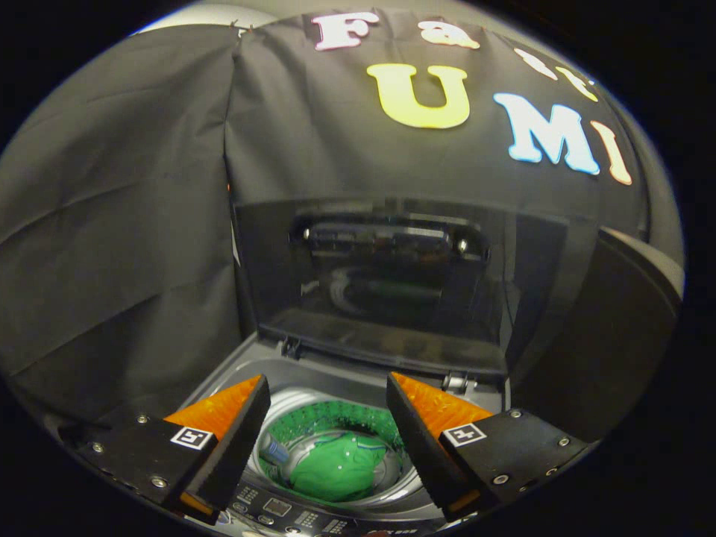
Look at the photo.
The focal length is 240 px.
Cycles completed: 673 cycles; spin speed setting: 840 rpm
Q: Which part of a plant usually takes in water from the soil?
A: The roots usually take in water from the soil.
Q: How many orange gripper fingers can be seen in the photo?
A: Two fingers
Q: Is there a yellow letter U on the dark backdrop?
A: Yes, a yellow letter U is on the dark backdrop.
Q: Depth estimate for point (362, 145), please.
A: 641 millimeters
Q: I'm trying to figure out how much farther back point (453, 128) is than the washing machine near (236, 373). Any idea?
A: 318 millimeters
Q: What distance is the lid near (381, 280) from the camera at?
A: 254 millimeters
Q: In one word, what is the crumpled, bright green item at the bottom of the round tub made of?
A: Fabric
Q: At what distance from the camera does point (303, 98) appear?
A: 573 millimeters
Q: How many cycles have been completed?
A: 673 cycles have been completed.
